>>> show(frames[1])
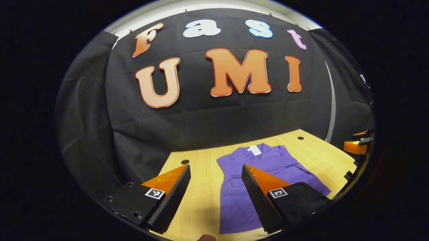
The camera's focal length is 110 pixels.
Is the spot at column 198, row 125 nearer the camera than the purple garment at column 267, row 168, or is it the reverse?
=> the purple garment at column 267, row 168
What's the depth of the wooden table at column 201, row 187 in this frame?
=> approximately 40cm
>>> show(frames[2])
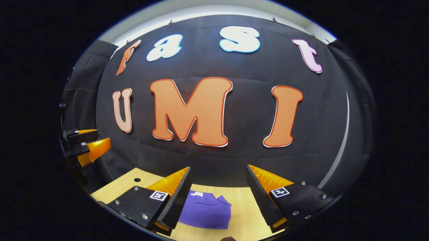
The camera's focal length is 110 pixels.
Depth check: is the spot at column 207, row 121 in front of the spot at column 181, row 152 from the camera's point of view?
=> yes
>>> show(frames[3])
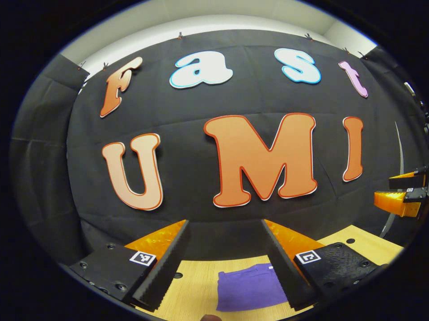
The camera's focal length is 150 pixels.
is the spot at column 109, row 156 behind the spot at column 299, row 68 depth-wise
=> yes
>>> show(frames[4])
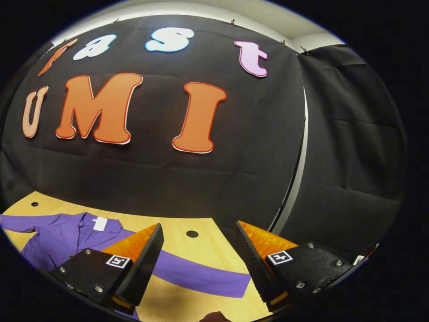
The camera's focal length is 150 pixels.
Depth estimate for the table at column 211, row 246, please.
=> approximately 47cm
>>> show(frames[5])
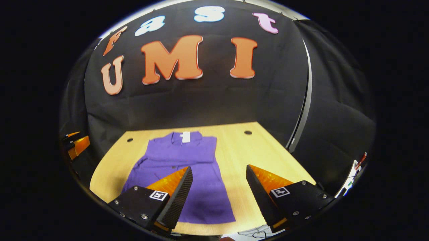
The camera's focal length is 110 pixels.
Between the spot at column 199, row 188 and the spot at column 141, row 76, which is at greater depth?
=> the spot at column 141, row 76
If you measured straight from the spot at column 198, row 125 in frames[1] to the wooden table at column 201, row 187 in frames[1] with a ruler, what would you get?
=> approximately 42cm
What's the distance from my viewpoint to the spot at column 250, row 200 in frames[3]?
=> approximately 41cm
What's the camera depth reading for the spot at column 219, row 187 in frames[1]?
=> approximately 39cm
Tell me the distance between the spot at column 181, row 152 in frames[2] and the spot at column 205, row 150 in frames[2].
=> approximately 12cm
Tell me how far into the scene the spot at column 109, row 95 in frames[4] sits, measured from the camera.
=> approximately 35cm
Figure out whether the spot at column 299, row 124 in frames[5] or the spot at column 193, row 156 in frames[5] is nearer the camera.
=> the spot at column 193, row 156 in frames[5]
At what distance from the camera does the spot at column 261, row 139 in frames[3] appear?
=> approximately 38cm
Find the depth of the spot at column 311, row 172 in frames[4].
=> approximately 62cm
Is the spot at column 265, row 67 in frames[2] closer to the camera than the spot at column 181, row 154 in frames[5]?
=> yes
